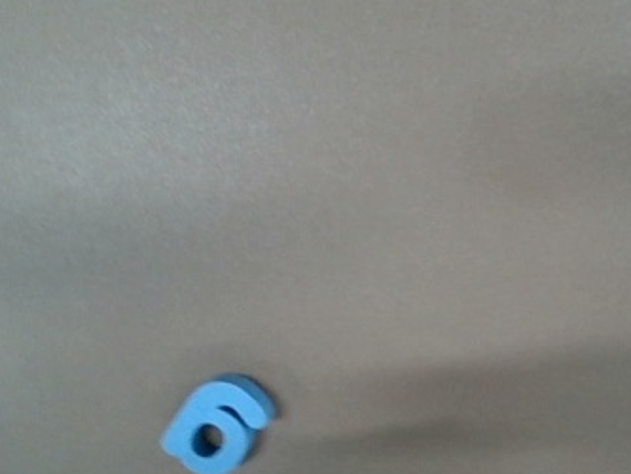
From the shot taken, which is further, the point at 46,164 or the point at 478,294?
the point at 46,164

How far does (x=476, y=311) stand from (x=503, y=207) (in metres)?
0.03

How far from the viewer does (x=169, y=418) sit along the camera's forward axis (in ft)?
0.78

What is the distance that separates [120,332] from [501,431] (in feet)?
0.40

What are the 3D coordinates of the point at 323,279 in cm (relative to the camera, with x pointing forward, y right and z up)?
(21.9, 0.3, -1.3)

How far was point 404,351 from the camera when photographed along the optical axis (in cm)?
21.6

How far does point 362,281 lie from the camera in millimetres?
216

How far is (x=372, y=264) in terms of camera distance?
0.21 meters

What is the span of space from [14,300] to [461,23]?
16.2 centimetres

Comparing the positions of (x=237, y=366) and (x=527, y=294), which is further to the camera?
(x=237, y=366)

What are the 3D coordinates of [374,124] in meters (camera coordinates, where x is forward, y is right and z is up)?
(0.208, 0.017, 0.032)

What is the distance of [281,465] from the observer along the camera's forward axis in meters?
0.23

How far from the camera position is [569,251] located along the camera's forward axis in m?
0.20

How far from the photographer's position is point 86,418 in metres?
0.24

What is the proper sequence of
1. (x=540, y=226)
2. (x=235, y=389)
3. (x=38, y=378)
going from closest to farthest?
(x=540, y=226) < (x=235, y=389) < (x=38, y=378)

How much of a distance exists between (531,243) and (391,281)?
4.2 cm

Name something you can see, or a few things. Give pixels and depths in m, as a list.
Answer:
- blue letter [216,427]: 0.234 m

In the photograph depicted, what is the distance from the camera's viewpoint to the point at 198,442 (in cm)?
23.2
